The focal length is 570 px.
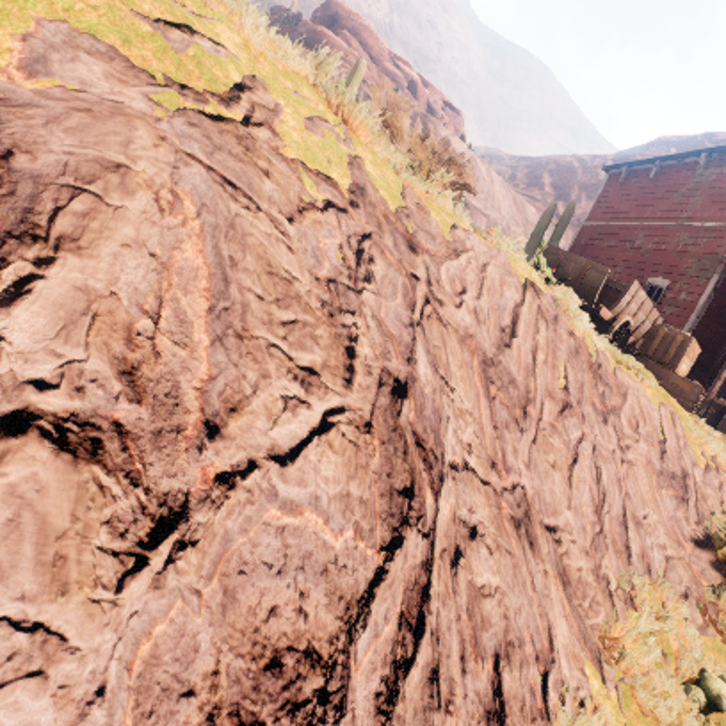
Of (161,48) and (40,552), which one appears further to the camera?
(161,48)

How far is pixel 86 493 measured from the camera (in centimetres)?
130

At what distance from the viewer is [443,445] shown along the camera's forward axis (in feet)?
9.44

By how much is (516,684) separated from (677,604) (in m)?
2.57

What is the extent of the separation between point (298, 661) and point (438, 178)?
4.46 meters

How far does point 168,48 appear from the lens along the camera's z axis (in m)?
2.70

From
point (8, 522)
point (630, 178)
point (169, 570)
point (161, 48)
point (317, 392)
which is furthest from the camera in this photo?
point (630, 178)

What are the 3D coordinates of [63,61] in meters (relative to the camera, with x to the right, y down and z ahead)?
(-1.01, -1.03, 2.14)

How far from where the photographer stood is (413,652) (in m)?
2.01

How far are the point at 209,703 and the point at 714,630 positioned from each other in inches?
195

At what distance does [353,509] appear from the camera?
1.92 metres

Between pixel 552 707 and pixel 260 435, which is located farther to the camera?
pixel 552 707

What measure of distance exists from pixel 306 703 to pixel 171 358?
984 mm

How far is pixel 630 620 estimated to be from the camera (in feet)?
12.2

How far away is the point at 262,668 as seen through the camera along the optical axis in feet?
4.63

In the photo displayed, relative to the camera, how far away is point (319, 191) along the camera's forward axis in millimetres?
3101

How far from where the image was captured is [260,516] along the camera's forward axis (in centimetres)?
159

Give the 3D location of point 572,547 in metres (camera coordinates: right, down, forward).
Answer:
(1.60, 1.40, 4.12)

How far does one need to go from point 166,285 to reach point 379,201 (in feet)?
8.11

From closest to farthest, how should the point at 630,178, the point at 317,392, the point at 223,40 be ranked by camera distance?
the point at 317,392
the point at 223,40
the point at 630,178

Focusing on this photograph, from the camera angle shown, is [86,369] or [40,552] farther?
[86,369]

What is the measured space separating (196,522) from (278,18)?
2517 inches

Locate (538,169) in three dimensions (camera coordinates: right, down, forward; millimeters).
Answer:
(19680, -21333, 61934)
